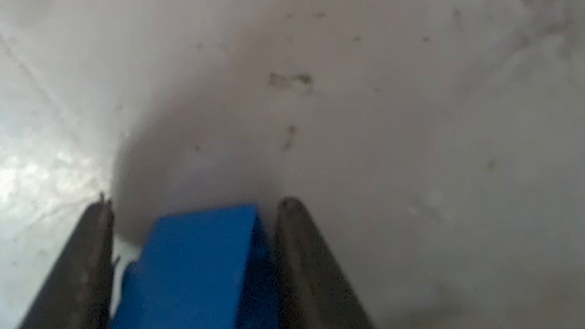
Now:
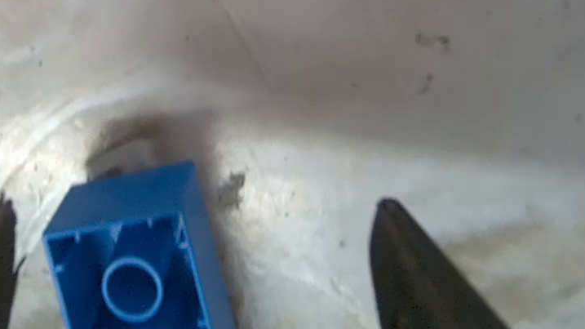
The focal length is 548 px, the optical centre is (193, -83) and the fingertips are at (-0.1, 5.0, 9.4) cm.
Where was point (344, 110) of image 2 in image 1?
[189, 182]
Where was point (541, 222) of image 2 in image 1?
[459, 304]
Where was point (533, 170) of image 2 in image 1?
[442, 235]
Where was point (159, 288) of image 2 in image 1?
out of view
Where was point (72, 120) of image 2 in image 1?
out of view
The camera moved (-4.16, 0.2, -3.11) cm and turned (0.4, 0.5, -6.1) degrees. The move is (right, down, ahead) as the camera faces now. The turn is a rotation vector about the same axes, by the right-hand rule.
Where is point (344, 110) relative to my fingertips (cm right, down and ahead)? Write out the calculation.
In image 1: (189, 182)
Lens distortion: small
With the camera's turn undone = (189, 182) rotated by (-0.4, -0.5, 6.1) degrees = (156, 185)
Shift in x = 156 − 344 = -188 px
Pixels from centre = 156 − 193 = -37 px
Depth = (focal length × move right − pixels from centre × move ahead) / shift = (548 × (-4.16) − (-37) × (-3.11)) / (-188) = (-2279.68 − 115.07) / (-188) = -2394.75 / (-188) = 12.7 cm
Right of the camera ≈ 3.5 cm
Down from the camera ≈ 4.2 cm
From the fingertips = (right, down, depth) − fingertips = (3.5, 4.2, 12.7) − (-0.1, 5.0, 9.4) = (3.6, -0.8, 3.3) cm
Between the fingers? no
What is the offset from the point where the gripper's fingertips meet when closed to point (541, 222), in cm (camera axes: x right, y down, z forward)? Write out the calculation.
In image 1: (459, 304)
Lens distortion: small
With the camera's turn undone = (459, 304) rotated by (-0.4, -0.5, 6.1) degrees = (412, 334)
Shift in x = 412 − 541 = -129 px
Pixels from centre = 412 − 193 = 219 px
Depth = (focal length × move right − pixels from centre × move ahead) / shift = (548 × (-4.16) − 219 × (-3.11)) / (-129) = (-2279.68 − (-681.09)) / (-129) = -1598.59 / (-129) = 12.4 cm
Right of the camera ≈ 7.9 cm
Down from the camera ≈ 6.5 cm
From the fingertips = (right, down, depth) − fingertips = (7.9, 6.5, 12.4) − (-0.1, 5.0, 9.4) = (8.0, 1.5, 3.0) cm
Between the fingers? no
